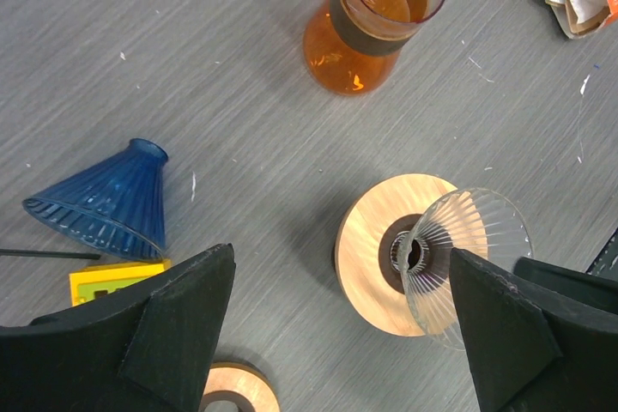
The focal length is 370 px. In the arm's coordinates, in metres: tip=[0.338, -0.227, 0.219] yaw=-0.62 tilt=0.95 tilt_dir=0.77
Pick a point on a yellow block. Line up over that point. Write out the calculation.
Yellow block: pixel (97, 281)
Where the gripper would land: (291, 239)
Offset right in the image ≈ -0.148 m
Offset up in the image ≈ -0.029 m
Image right, in the arm's axes = (cos(yaw), sin(yaw)) = (cos(-0.62), sin(-0.62)) = (0.814, -0.581)
Image up, in the arm's axes = (-sin(yaw), cos(yaw)) = (0.581, 0.814)
Move = offset right × image right + offset up × image up = -0.148 × (0.814, -0.581) + (-0.029) × (0.581, 0.814) = (-0.137, 0.062) m
Goal = tip + move = (0.338, -0.227) + (-0.137, 0.062) = (0.201, -0.165) m
Length of the move = √((-0.137)² + 0.062²) = 0.150 m
Already lined up (within 0.02 m)? 0.150 ≥ 0.02, so no
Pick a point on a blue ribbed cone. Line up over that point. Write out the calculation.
Blue ribbed cone: pixel (99, 206)
Where the gripper would land: (291, 239)
Offset right in the image ≈ -0.130 m
Offset up in the image ≈ 0.024 m
Image right, in the arm's axes = (cos(yaw), sin(yaw)) = (cos(-0.62), sin(-0.62)) = (0.814, -0.581)
Image up, in the arm's axes = (-sin(yaw), cos(yaw)) = (0.581, 0.814)
Move = offset right × image right + offset up × image up = -0.130 × (0.814, -0.581) + 0.024 × (0.581, 0.814) = (-0.092, 0.095) m
Goal = tip + move = (0.338, -0.227) + (-0.092, 0.095) = (0.246, -0.132) m
Length of the move = √((-0.092)² + 0.095²) = 0.132 m
Already lined up (within 0.02 m)? 0.132 ≥ 0.02, so no
